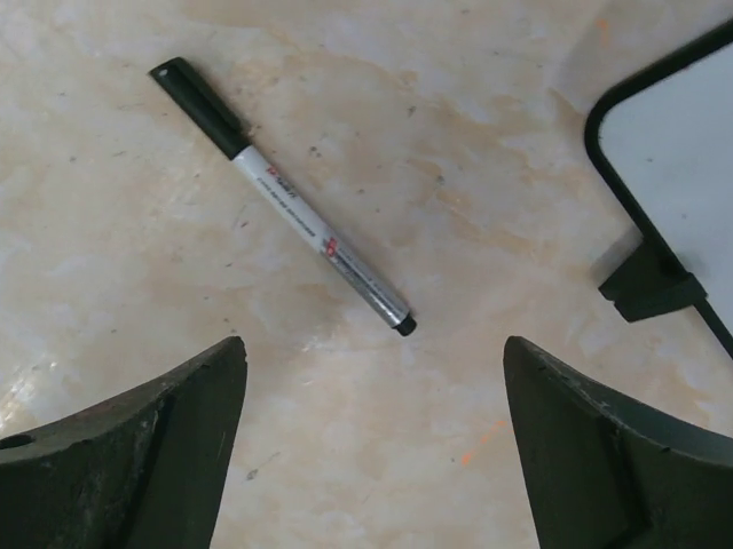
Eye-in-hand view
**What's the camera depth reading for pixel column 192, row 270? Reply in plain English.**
That's 210 millimeters.

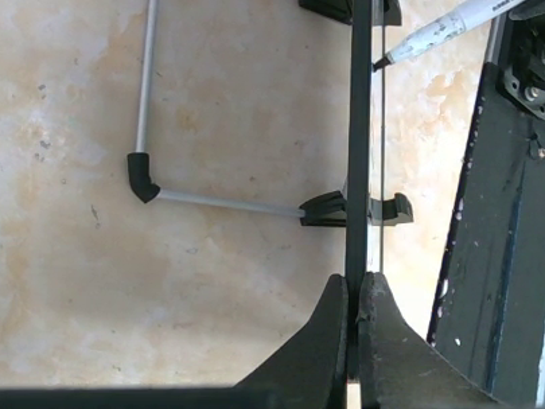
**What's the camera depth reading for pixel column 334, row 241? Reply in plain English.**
That's 366 millimeters.

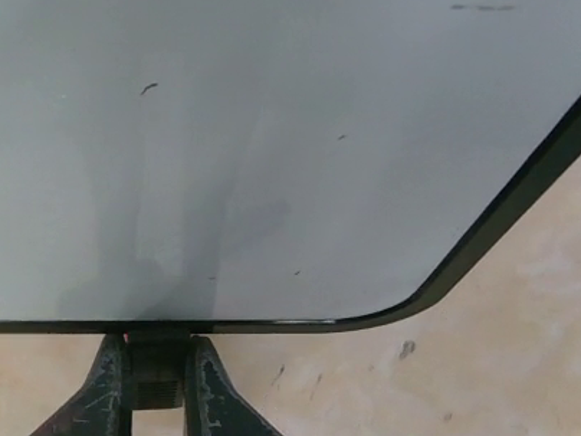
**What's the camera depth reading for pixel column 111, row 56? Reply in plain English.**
That's 83 millimeters.

